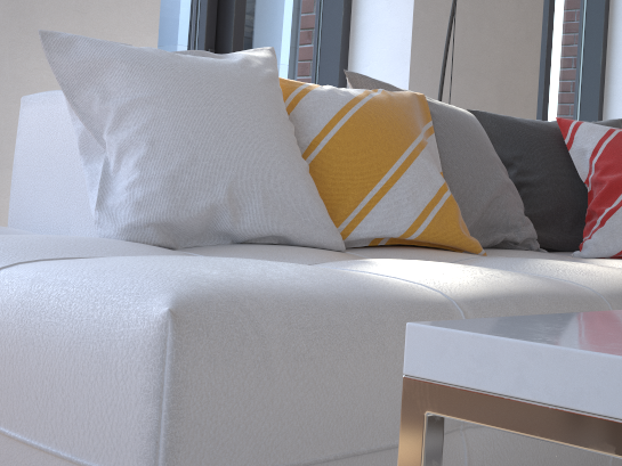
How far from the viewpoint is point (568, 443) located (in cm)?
55

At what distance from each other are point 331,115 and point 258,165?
1.14ft

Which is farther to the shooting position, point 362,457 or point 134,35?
point 134,35

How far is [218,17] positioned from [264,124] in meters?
2.13

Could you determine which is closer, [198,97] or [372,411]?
[372,411]

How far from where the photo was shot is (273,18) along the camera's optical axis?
422 centimetres

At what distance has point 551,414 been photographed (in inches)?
22.1

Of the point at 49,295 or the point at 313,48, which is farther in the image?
the point at 313,48

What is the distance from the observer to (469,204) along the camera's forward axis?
2.46m

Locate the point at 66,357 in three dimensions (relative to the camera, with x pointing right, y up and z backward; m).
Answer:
(-0.26, -0.13, -1.08)

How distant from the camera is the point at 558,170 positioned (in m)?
2.85

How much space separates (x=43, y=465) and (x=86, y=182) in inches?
35.2

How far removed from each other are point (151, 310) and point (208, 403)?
11cm

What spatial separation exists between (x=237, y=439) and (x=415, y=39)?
3337 mm

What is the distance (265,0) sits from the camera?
418 cm

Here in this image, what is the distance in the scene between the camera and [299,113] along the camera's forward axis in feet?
7.18

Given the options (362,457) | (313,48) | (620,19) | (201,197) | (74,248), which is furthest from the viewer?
(620,19)

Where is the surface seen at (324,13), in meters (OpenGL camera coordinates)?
(0.06, 0.97, -4.42)

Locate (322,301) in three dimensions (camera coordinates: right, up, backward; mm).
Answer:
(13, -79, -1179)

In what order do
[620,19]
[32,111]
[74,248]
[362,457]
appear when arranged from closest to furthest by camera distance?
1. [362,457]
2. [74,248]
3. [32,111]
4. [620,19]

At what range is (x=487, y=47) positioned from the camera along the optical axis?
15.0 ft

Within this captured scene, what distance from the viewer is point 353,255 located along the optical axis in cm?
197

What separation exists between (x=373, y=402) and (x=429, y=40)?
3.24 m
